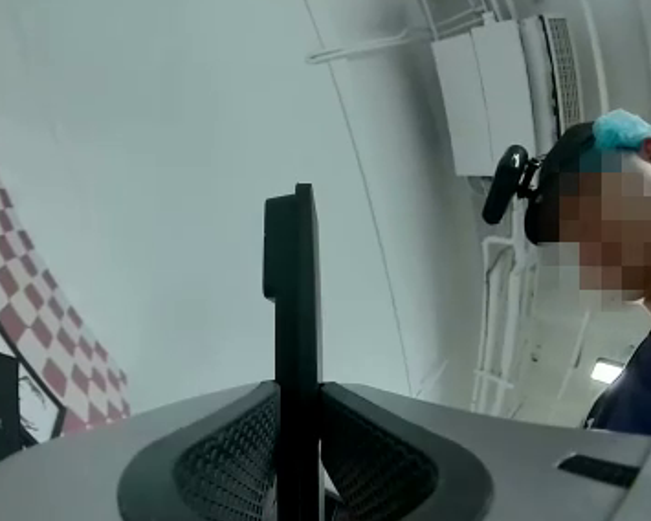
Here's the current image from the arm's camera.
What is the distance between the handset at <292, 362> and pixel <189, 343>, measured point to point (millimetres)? Approximately 1004 millimetres.
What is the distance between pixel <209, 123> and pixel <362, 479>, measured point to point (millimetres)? Approximately 1047 millimetres.
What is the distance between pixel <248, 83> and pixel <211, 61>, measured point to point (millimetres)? Approximately 163 millimetres.
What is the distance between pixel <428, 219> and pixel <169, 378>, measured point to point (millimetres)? Approximately 1750 millimetres.
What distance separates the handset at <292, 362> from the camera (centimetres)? Approximately 10.8 centimetres.
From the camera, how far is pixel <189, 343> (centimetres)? Approximately 94.2 centimetres.
